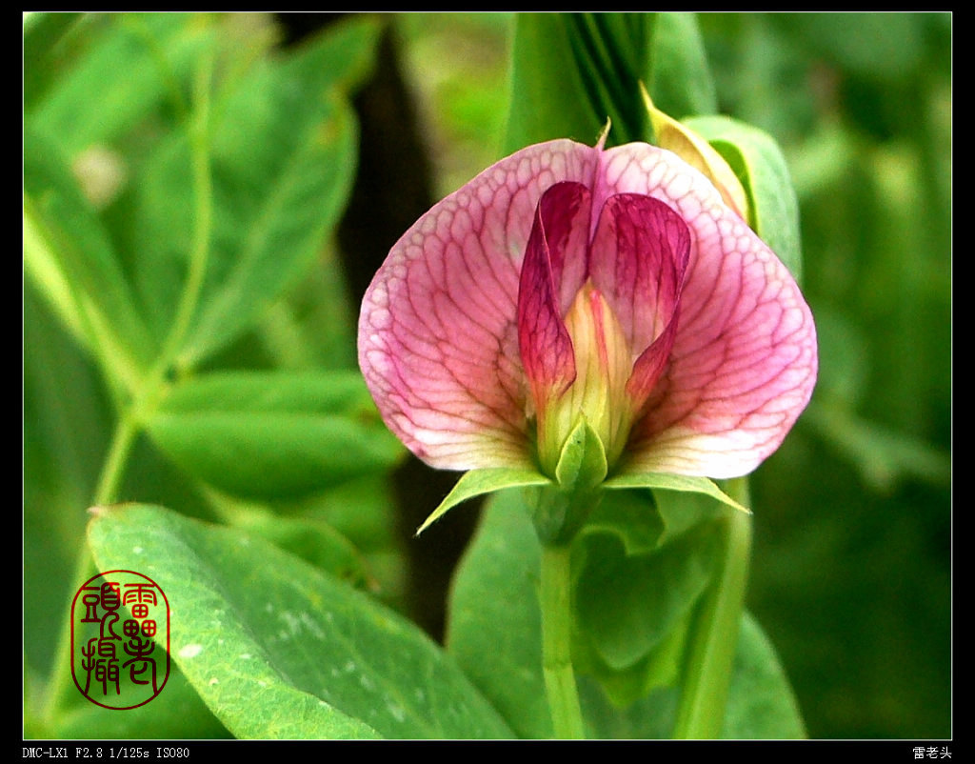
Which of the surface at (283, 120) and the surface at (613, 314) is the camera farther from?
Looking at the surface at (283, 120) and the surface at (613, 314), the one further back is the surface at (283, 120).
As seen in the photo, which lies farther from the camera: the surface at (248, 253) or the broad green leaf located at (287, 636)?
In terms of distance to the camera, between the surface at (248, 253) and the broad green leaf located at (287, 636) the larger belongs to the surface at (248, 253).
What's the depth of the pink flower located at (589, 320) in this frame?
In this image, the depth of the pink flower located at (589, 320) is roughly 0.107 m.
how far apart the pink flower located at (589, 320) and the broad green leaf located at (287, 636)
Straight-line distance, the pink flower located at (589, 320) to the broad green leaf located at (287, 636): 0.029 m.
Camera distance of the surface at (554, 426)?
The surface at (554, 426) lies at roughly 0.105 m from the camera.
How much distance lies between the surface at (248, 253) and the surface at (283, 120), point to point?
The surface at (283, 120) lies at a distance from the surface at (248, 253) of about 0.015 m.
